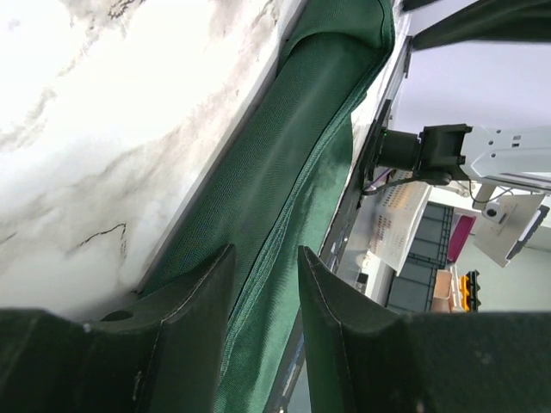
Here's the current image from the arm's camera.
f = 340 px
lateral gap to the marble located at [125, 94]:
Left: 1.2 inches.
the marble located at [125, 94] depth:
3.2 inches.
